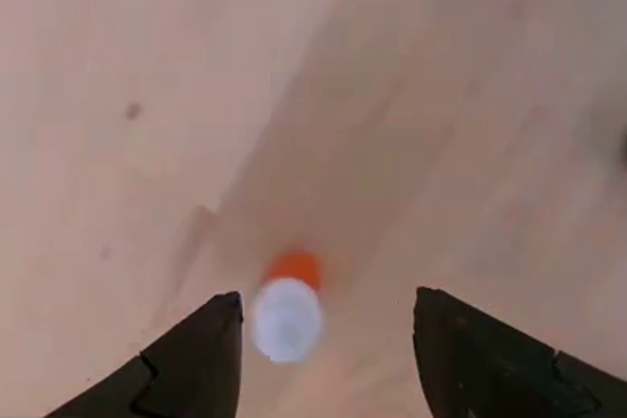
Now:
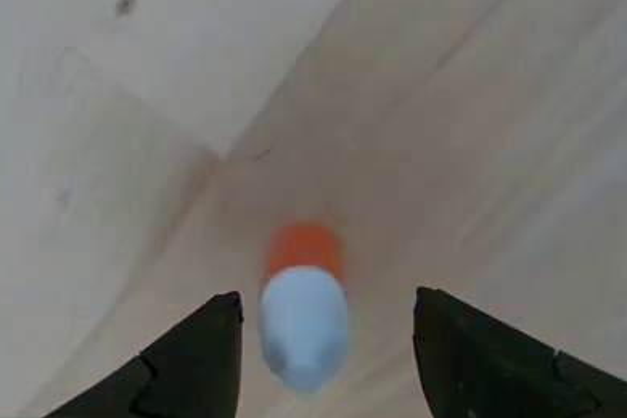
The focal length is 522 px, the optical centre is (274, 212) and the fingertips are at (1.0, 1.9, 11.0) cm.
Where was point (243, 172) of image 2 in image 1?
[233, 220]
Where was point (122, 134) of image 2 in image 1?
[140, 202]
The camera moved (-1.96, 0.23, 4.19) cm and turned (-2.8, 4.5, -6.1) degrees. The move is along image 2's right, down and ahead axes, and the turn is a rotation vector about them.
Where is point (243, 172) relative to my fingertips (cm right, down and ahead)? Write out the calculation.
Match in image 1: (233, 220)
Lens distortion: small
Corrected for the turn = (233, 220) rotated by (2.8, -4.5, 6.1) degrees = (192, 188)
Parallax in x = 192 - 243 = -51 px
Pixels from centre = 192 - 274 = -82 px
Depth = (focal length * move right - pixels from centre * move ahead) / parallax = (522 * (-1.96) - (-82) * 4.19) / (-51) = (-1023.12 - (-343.58)) / (-51) = -679.54 / (-51) = 13.3 cm
Right of the camera = (x - centre x) * depth / focal length = (243 - 274) * 13.3 / 522 = -0.8 cm
Down from the camera = (y - centre y) * depth / focal length = (172 - 212) * 13.3 / 522 = -1.0 cm
From the fingertips = (right, down, depth) - fingertips = (-0.8, -1.0, 13.3) - (1.0, 1.9, 11.0) = (-1.8, -2.9, 2.3) cm
Would closing now pinch that exact spot? no
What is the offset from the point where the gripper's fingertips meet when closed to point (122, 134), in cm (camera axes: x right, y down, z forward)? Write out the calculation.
Match in image 1: (140, 202)
Lens distortion: small
Corrected for the turn = (140, 202) rotated by (2.8, -4.5, 6.1) degrees = (98, 159)
Parallax in y = 159 - 134 = 25 px
Pixels from centre = 159 - 212 = -53 px
Depth = (focal length * move down - pixels from centre * move ahead) / parallax = (522 * 0.23 - (-53) * 4.19) / 25 = (120.06 - (-222.07)) / 25 = 342.13 / 25 = 13.7 cm
Right of the camera = (x - centre x) * depth / focal length = (122 - 274) * 13.7 / 522 = -4.0 cm
Down from the camera = (y - centre y) * depth / focal length = (134 - 212) * 13.7 / 522 = -2.0 cm
From the fingertips = (right, down, depth) - fingertips = (-4.0, -2.0, 13.7) - (1.0, 1.9, 11.0) = (-5.0, -3.9, 2.7) cm
Would closing now pinch that exact spot? no
